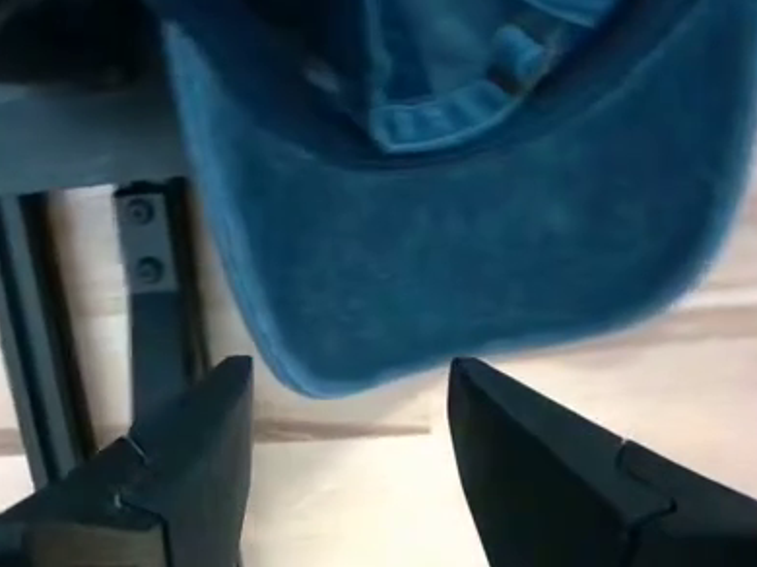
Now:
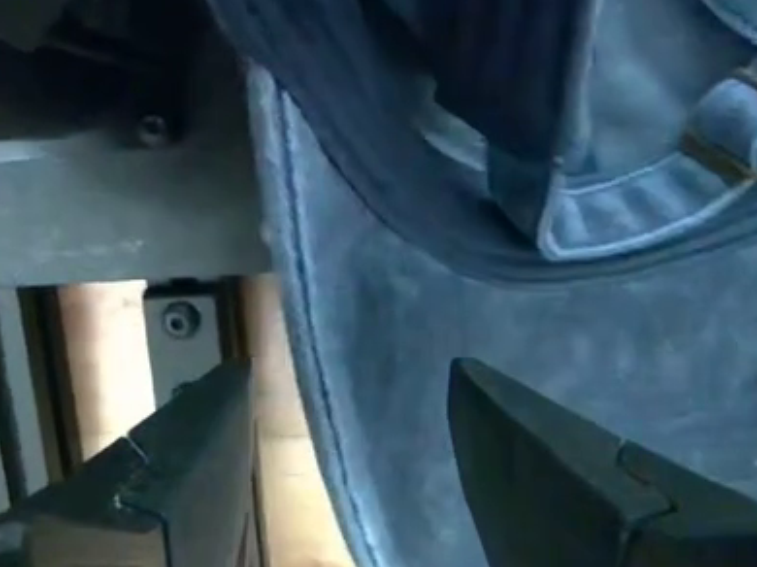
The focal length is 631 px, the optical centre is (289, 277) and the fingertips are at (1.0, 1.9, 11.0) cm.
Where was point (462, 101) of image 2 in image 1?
[316, 45]
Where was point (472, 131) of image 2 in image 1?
[328, 66]
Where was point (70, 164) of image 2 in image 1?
[55, 101]
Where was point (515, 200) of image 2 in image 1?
[357, 111]
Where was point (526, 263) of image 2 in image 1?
[371, 153]
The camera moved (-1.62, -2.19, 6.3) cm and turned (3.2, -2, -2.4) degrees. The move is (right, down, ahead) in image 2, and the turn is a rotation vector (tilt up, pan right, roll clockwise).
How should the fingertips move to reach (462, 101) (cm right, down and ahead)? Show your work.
Match in image 1: (316, 45)
Lens distortion: small
Corrected for the turn = (316, 45) rotated by (-3.2, 2, 2.4) degrees = (346, 86)
Disparity in x = 346 - 462 = -116 px
Pixels from centre = 346 - 289 = 57 px
Depth = (focal length * move right - pixels from centre * move ahead) / disparity = (631 * (-1.62) - 57 * 6.3) / (-116) = (-1022.22 - 359.1) / (-116) = -1381.32 / (-116) = 11.9 cm
Right of the camera = (x - centre x) * depth / focal length = (462 - 289) * 11.9 / 631 = 3.3 cm
Down from the camera = (y - centre y) * depth / focal length = (101 - 277) * 11.9 / 631 = -3.3 cm
From the fingertips = (right, down, depth) - fingertips = (3.3, -3.3, 11.9) - (1.0, 1.9, 11.0) = (2.3, -5.2, 0.9) cm
If I closed now, would that point be between the fingertips? no
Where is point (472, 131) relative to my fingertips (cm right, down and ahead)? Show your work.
Match in image 1: (328, 66)
Lens distortion: small
Corrected for the turn = (328, 66) rotated by (-3.2, 2, 2.4) degrees = (357, 106)
Disparity in x = 357 - 472 = -115 px
Pixels from centre = 357 - 289 = 68 px
Depth = (focal length * move right - pixels from centre * move ahead) / disparity = (631 * (-1.62) - 68 * 6.3) / (-115) = (-1022.22 - 428.4) / (-115) = -1450.62 / (-115) = 12.6 cm
Right of the camera = (x - centre x) * depth / focal length = (472 - 289) * 12.6 / 631 = 3.7 cm
Down from the camera = (y - centre y) * depth / focal length = (131 - 277) * 12.6 / 631 = -2.9 cm
From the fingertips = (right, down, depth) - fingertips = (3.7, -2.9, 12.6) - (1.0, 1.9, 11.0) = (2.7, -4.8, 1.6) cm
If I closed now, would that point be between the fingertips? no
